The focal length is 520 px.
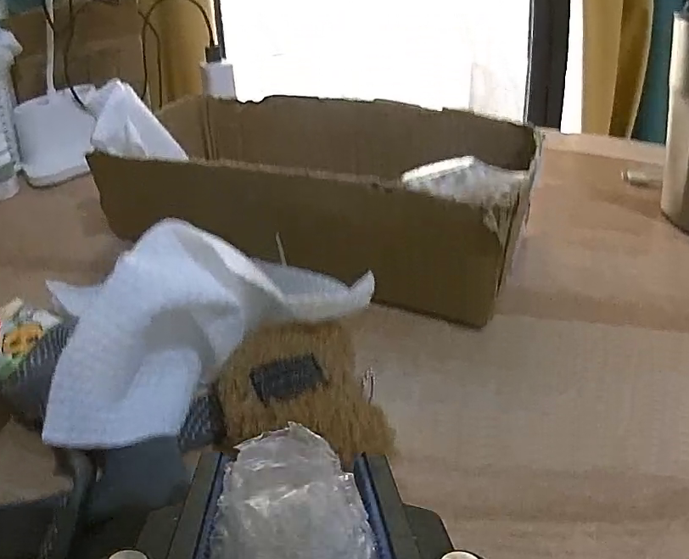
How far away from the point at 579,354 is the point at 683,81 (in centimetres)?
22.1

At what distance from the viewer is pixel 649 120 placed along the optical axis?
0.94m

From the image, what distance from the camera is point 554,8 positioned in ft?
3.56

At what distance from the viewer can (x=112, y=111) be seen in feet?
0.90

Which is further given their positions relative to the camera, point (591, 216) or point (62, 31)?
point (62, 31)

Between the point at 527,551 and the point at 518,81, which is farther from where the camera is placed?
the point at 518,81

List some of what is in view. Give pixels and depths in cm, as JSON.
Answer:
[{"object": "white paper towel", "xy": [162, 332], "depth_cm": 16.2}, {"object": "wooden tabletop", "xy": [679, 410], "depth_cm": 19.2}, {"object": "grey sock", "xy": [127, 477], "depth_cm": 14.8}]

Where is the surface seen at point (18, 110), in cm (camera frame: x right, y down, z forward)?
(-32.2, -18.0, 43.5)

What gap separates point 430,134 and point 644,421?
0.701ft

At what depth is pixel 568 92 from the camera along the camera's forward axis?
121.2 centimetres

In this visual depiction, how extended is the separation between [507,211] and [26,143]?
1.515 ft

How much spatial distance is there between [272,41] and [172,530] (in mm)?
2139

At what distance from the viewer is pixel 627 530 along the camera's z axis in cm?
14.8

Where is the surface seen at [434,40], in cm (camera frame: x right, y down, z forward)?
(32.7, -84.1, 169.1)

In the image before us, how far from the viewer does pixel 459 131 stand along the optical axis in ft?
1.03

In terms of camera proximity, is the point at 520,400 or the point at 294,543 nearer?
the point at 294,543

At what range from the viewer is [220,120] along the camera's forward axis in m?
0.39

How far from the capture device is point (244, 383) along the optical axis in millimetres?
176
